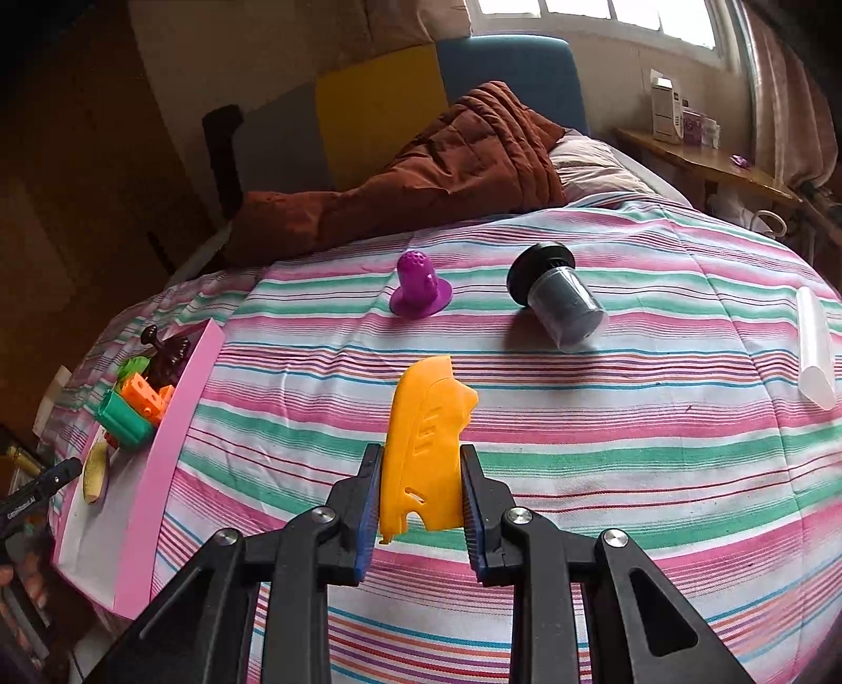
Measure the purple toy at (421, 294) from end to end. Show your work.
Actual size ≈ 5.1 cm
Opposite edges: (417, 318), (428, 258)
Apparent size = √((428 - 417)² + (318 - 258)²) = 61 px
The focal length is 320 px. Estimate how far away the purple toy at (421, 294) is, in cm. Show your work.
Distance from the camera = focal length · actual size / apparent size = 320 · 5.1 / 61 = 26.8 cm
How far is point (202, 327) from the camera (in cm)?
29.3
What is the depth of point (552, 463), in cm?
15.6
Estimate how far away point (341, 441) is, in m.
0.195
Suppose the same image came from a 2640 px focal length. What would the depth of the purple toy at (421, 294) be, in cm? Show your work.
Distance from the camera = focal length · actual size / apparent size = 2640 · 5.1 / 61 = 220.7 cm
